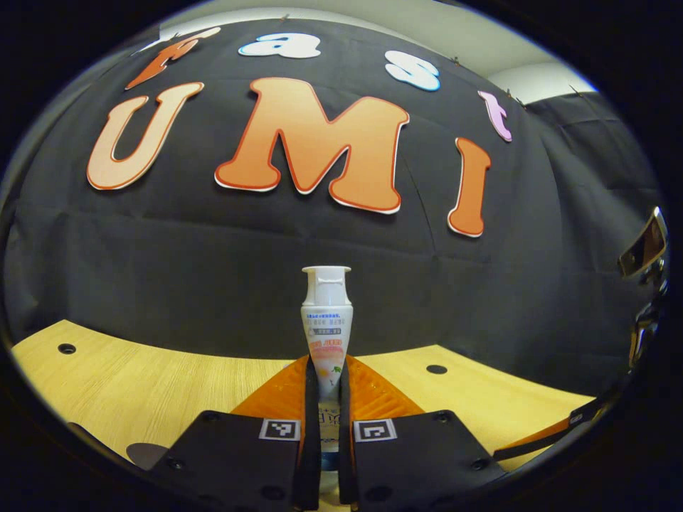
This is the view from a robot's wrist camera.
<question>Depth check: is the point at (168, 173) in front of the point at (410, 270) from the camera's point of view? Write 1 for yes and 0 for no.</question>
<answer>1</answer>
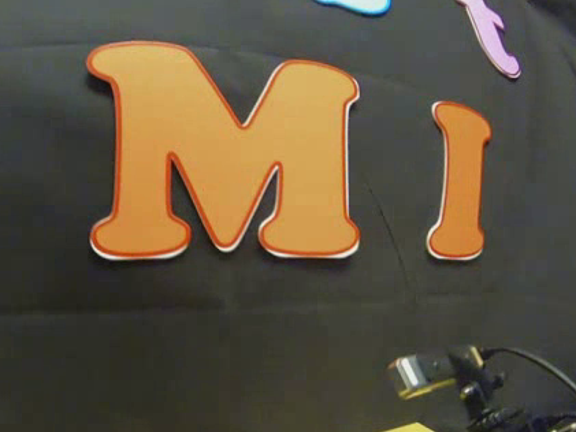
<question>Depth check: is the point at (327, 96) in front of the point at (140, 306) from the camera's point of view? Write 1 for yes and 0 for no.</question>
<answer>0</answer>
